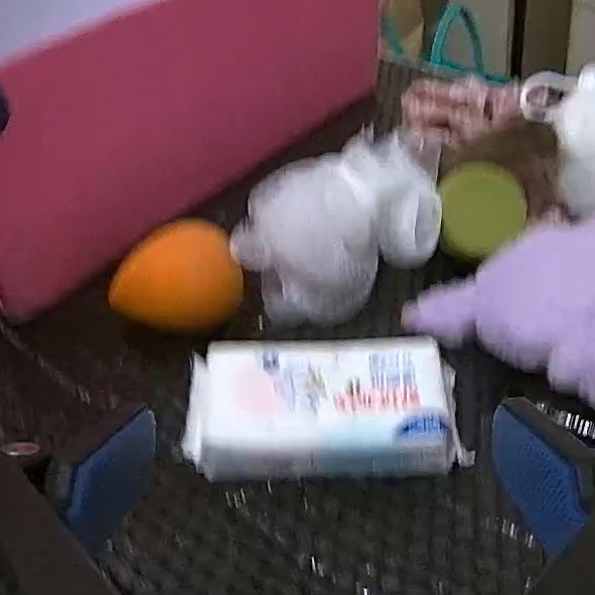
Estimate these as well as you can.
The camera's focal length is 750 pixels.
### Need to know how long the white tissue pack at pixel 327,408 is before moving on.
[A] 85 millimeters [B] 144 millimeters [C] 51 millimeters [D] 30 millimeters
[A]

